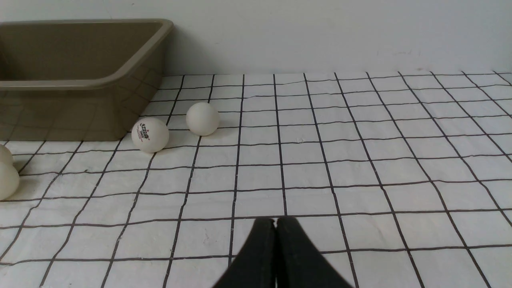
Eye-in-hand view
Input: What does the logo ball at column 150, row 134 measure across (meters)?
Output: 0.040 meters
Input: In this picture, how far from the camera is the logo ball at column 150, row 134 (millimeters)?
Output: 398 millimeters
